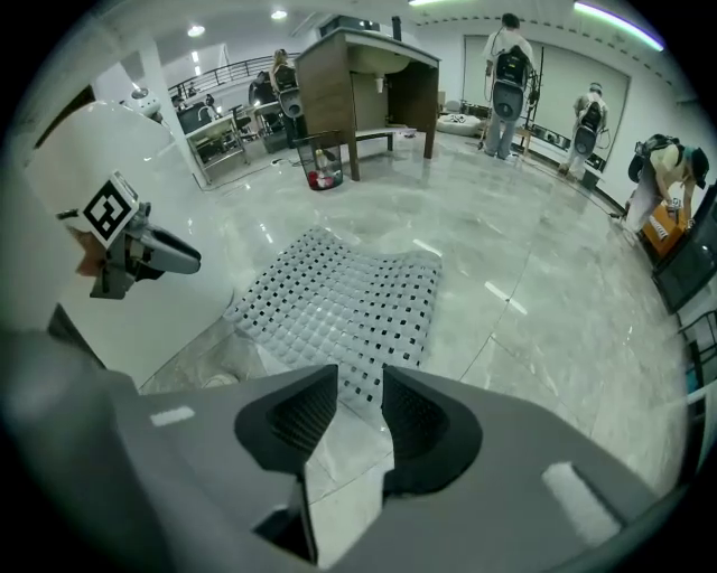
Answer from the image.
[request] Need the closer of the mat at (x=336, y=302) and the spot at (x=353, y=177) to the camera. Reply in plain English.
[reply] That's the mat at (x=336, y=302).
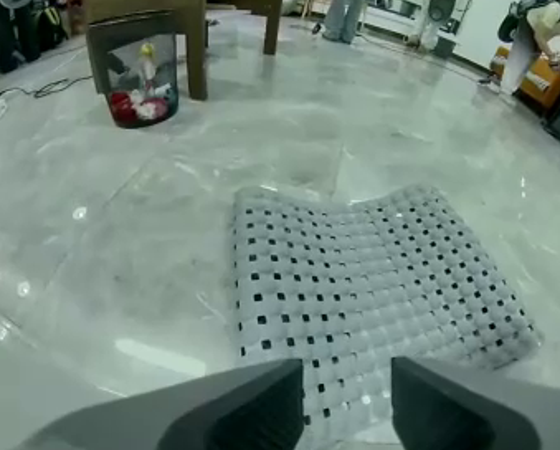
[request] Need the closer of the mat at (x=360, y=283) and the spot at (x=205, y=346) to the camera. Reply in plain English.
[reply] That's the spot at (x=205, y=346).
